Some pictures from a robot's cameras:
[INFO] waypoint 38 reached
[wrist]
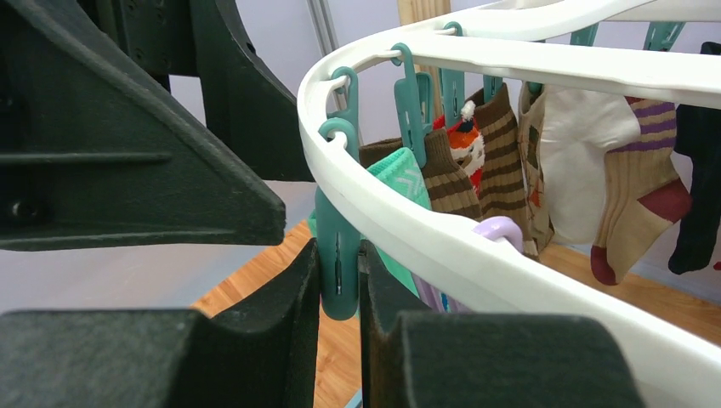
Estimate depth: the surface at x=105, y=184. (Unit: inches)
3.9
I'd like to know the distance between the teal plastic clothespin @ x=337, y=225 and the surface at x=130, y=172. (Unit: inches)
2.5
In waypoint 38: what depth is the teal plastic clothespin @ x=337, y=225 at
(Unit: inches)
4.9
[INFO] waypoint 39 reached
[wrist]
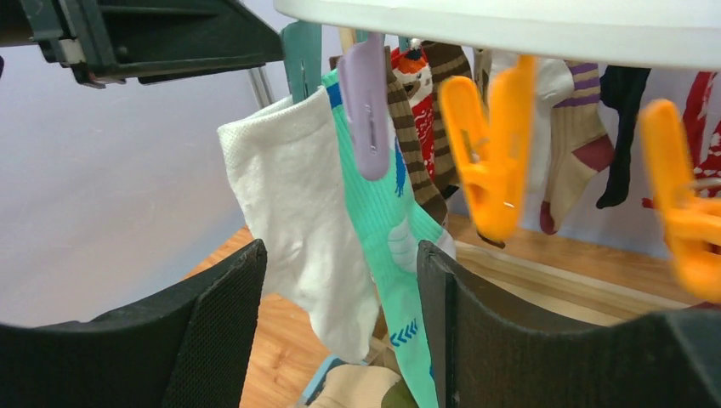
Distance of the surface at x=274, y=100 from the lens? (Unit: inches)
34.4
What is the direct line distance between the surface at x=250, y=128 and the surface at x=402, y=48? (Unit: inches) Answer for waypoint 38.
3.7
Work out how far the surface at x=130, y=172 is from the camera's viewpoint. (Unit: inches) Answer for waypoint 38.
3.8
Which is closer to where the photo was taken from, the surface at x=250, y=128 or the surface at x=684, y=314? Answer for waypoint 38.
surface at x=250, y=128
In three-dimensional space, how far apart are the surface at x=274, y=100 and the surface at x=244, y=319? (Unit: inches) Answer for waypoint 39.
32.4
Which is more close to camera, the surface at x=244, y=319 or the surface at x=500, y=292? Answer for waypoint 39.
surface at x=500, y=292
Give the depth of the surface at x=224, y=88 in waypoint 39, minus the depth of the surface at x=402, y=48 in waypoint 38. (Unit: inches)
23.6
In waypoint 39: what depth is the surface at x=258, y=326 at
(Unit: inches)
24.2
